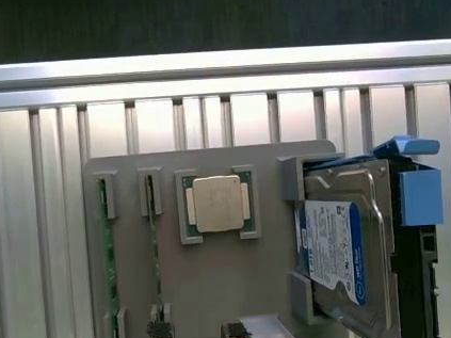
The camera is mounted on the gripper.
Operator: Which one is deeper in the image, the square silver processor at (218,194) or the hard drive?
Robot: square silver processor
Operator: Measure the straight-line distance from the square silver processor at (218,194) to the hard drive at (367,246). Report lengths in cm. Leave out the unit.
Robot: 13.2
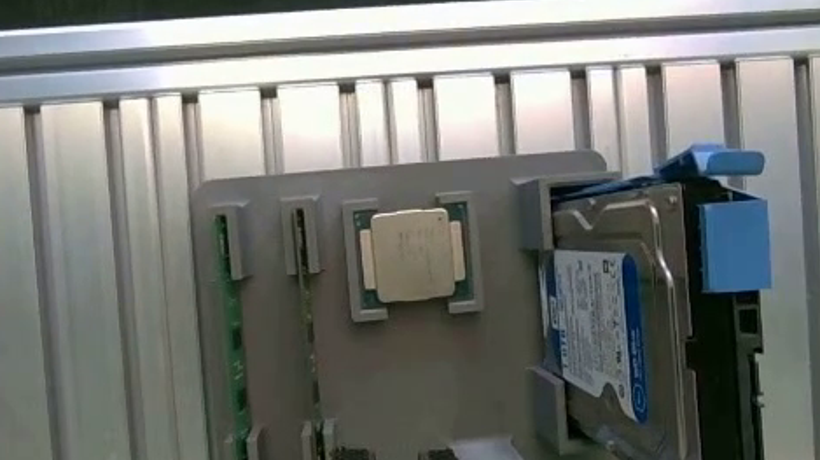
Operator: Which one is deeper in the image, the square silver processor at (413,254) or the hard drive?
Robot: square silver processor
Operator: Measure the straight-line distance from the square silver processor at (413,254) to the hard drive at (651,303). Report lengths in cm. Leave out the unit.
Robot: 13.1
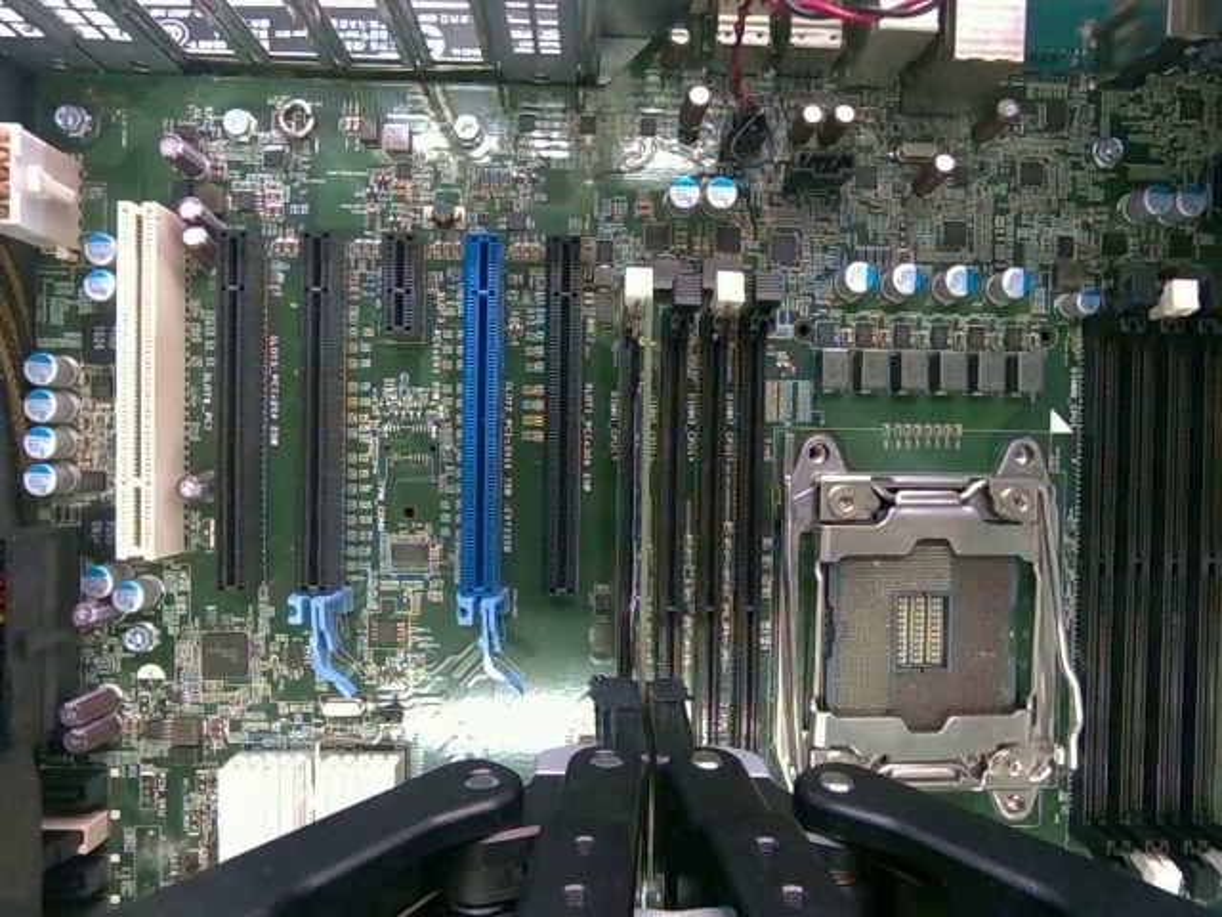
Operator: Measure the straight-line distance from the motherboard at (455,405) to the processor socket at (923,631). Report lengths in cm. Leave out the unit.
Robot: 13.8
